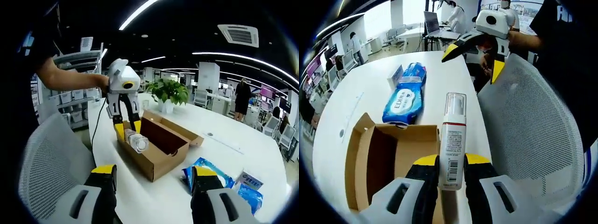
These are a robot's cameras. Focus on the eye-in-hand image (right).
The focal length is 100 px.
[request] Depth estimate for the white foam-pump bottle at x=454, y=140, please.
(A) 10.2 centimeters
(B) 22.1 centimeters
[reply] A
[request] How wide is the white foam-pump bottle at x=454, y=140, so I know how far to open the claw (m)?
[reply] 0.026 meters.
